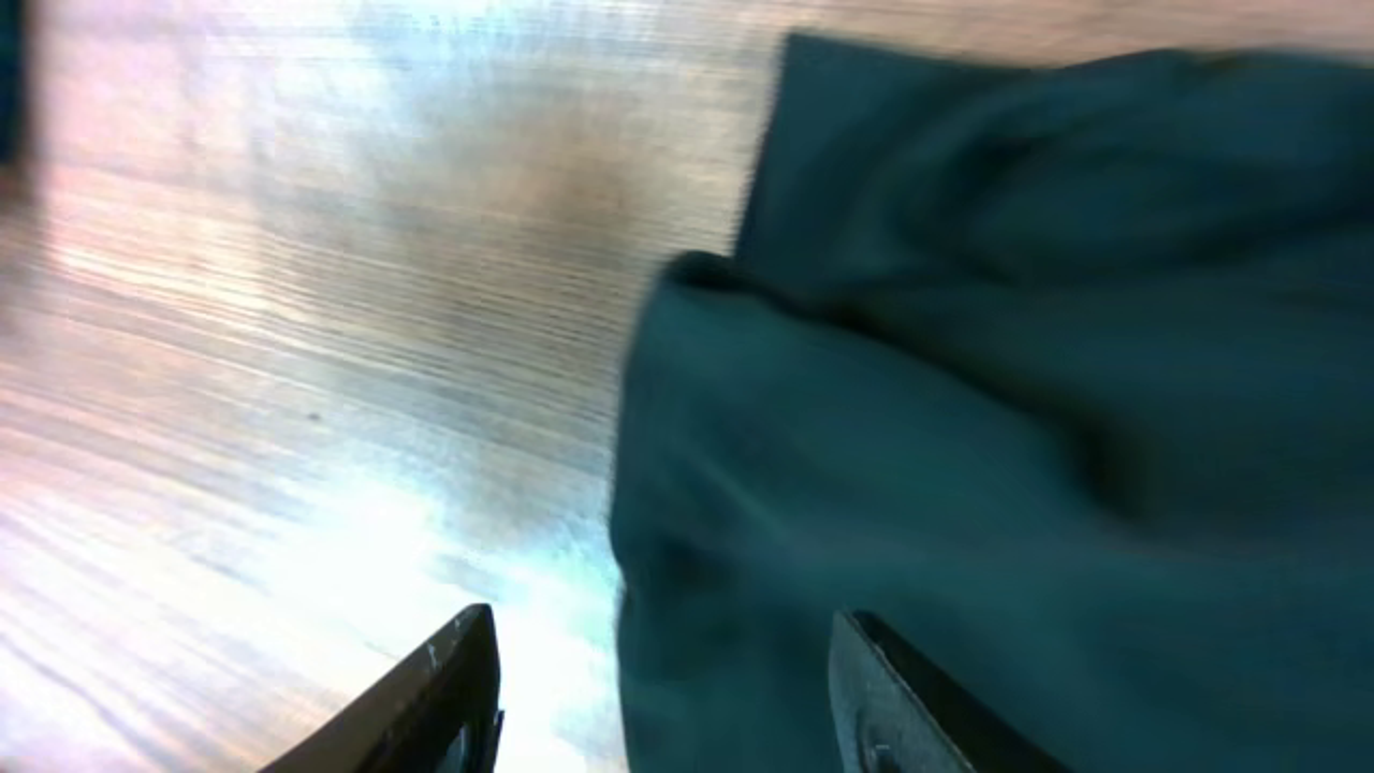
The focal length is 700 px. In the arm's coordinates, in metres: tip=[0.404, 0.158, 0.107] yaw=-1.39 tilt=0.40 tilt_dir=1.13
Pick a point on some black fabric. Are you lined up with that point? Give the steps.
Black fabric: at (999, 406)
Where the gripper would land: (806, 440)
Error right in the image: about 0.047 m
Error up in the image: about 0.014 m
Image right, in the arm's axes = (cos(yaw), sin(yaw)) = (cos(-1.39), sin(-1.39)) = (0.180, -0.984)
Image up, in the arm's axes = (-sin(yaw), cos(yaw)) = (0.984, 0.180)
Move = error right * image right + error up * image up = 0.047 * (0.180, -0.984) + 0.014 * (0.984, 0.180) = (0.022, -0.044) m
New position = tip + move = (0.404, 0.158) + (0.022, -0.044) = (0.426, 0.114) m
Length of the move = sqrt(0.022^2 + (-0.044)^2) = 0.049 m
Lined up (within 0.02 m)? 0.049 >= 0.02, so no
